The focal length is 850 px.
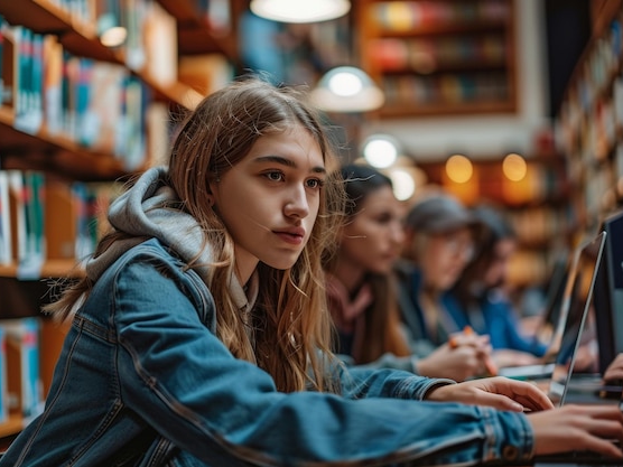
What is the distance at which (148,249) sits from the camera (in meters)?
1.09

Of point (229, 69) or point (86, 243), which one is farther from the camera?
point (229, 69)

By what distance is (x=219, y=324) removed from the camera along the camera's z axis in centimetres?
119

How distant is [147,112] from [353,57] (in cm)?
559

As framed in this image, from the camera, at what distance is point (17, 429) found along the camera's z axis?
2.09 metres

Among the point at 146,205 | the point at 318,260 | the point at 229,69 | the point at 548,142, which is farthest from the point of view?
the point at 548,142

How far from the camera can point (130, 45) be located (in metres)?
2.91

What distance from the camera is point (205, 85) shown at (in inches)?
150

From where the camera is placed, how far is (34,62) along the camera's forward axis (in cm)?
224

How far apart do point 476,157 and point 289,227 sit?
7828 millimetres

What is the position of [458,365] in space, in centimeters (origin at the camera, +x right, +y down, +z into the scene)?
(31, 28, 182)

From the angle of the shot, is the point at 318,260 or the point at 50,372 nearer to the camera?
the point at 318,260

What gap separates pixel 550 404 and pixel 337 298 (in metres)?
1.62

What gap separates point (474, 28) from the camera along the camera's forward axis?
916 centimetres

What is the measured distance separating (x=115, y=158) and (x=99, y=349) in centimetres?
182

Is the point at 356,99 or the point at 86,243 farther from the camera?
the point at 356,99

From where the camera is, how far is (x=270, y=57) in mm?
5279

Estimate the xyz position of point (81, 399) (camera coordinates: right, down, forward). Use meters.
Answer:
(-0.30, 0.22, 1.11)

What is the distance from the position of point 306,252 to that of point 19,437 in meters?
0.54

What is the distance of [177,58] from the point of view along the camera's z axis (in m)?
3.84

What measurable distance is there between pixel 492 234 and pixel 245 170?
11.2 ft

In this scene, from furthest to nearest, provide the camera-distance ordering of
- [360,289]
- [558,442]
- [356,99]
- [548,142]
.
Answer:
[548,142]
[356,99]
[360,289]
[558,442]

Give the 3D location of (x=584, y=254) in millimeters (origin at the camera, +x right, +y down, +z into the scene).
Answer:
(608, 47, 1908)
